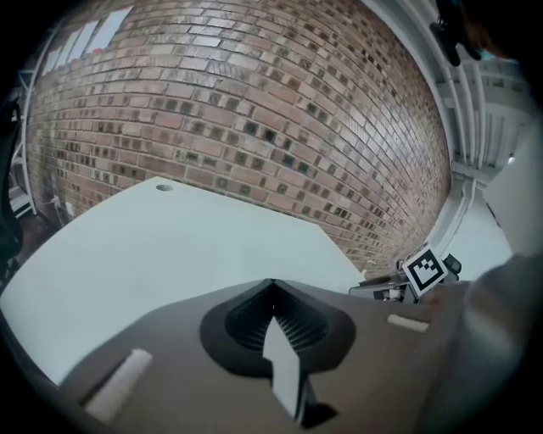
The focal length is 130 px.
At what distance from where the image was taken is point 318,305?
61 millimetres

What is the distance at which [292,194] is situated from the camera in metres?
0.583

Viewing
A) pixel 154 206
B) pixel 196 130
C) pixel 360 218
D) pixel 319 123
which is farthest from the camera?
pixel 360 218

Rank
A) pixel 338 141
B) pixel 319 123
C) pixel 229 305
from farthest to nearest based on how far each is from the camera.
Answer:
pixel 338 141 > pixel 319 123 > pixel 229 305

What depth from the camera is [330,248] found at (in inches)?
18.52

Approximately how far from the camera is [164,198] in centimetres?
31.2

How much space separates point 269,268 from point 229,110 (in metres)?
0.531

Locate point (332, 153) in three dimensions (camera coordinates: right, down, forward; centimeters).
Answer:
(28.4, -28.9, 52.6)

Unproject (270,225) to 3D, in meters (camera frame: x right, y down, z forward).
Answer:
(-0.002, 0.034, 0.439)

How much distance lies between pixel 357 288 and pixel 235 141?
58.3 centimetres

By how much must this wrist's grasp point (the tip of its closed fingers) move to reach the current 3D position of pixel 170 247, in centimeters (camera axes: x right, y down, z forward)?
(-19.2, 0.5, 8.6)

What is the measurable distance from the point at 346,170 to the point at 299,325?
0.698 metres

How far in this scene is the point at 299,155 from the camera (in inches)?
19.90

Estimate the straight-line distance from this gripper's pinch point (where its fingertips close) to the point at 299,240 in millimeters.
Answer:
334

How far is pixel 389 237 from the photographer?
99.1 cm

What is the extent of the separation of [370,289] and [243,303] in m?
0.265

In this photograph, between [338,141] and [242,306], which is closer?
[242,306]

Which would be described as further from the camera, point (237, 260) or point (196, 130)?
point (196, 130)

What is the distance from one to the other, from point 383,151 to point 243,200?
840 millimetres

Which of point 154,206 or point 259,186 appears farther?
point 259,186

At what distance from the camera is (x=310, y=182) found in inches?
22.56

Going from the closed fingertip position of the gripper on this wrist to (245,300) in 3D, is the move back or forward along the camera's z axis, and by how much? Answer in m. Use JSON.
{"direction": "back", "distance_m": 0.041}

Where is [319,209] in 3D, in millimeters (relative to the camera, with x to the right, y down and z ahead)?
(258, -33, 655)

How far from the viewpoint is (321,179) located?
576 millimetres

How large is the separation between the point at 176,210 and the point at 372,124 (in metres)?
0.937

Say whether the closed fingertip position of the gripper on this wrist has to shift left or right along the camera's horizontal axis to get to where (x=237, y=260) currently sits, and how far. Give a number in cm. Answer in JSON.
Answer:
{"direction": "left", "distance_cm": 7.6}

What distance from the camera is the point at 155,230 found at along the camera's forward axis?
0.208 meters
